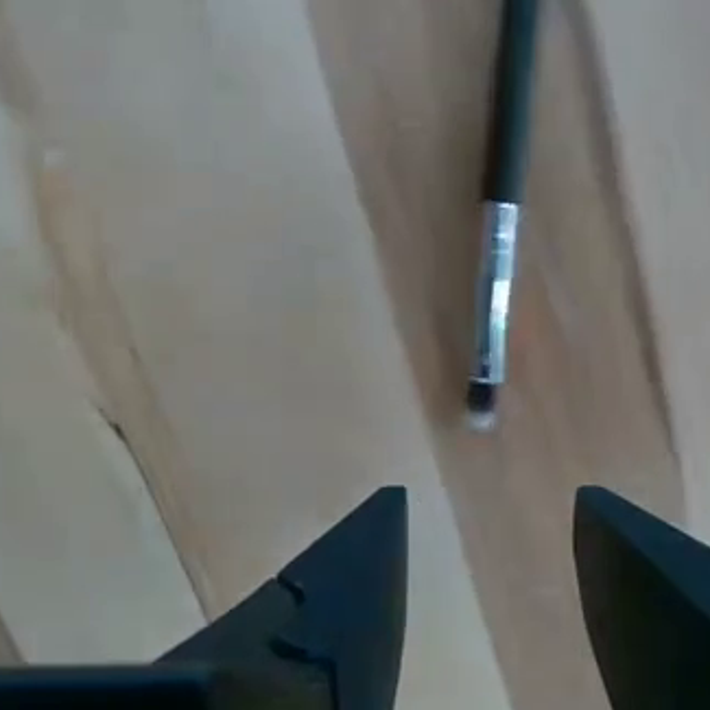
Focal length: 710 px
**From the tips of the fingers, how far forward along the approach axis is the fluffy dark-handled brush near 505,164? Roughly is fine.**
0.03 m

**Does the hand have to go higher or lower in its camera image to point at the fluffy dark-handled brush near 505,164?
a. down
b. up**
b. up

